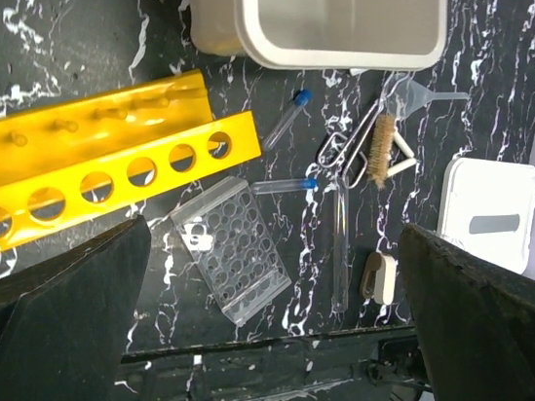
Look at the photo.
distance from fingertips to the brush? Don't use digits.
Forty-three centimetres.
